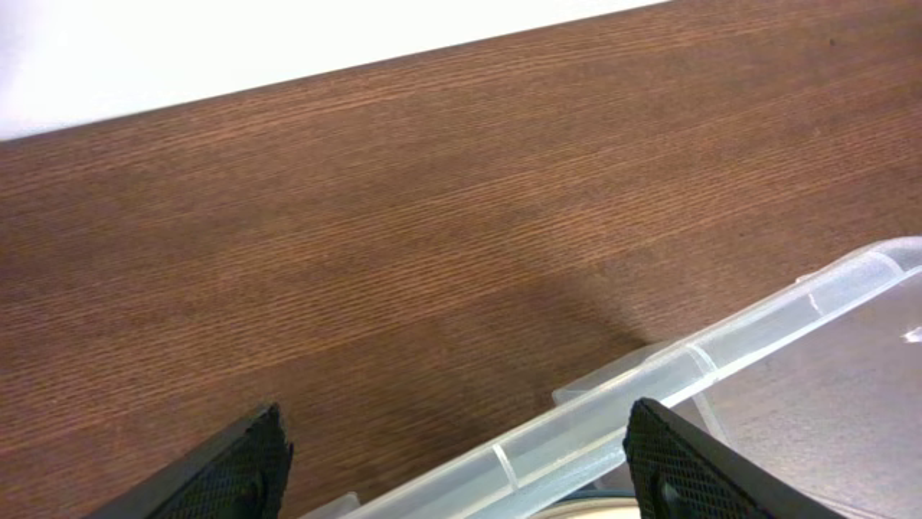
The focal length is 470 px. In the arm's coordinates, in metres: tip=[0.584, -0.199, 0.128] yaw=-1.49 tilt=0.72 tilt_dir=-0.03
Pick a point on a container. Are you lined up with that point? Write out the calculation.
Container: at (793, 379)
Going straight down, the gripper lands at: (430, 403)
Offset right in the picture ~ 0.193 m
Offset up in the picture ~ 0.013 m
Picture right, in the arm's axes = (cos(yaw), sin(yaw)) = (cos(-1.49), sin(-1.49)) = (0.081, -0.997)
Picture up, in the arm's axes = (-sin(yaw), cos(yaw)) = (0.997, 0.081)
Move = offset right * picture right + offset up * picture up = 0.193 * (0.081, -0.997) + 0.013 * (0.997, 0.081) = (0.029, -0.191) m
Goal = tip + move = (0.584, -0.199) + (0.029, -0.191) = (0.613, -0.390) m
Distance to move = sqrt(0.029**2 + (-0.191)**2) = 0.193 m
Lined up (within 0.02 m)? 0.193 >= 0.02, so no
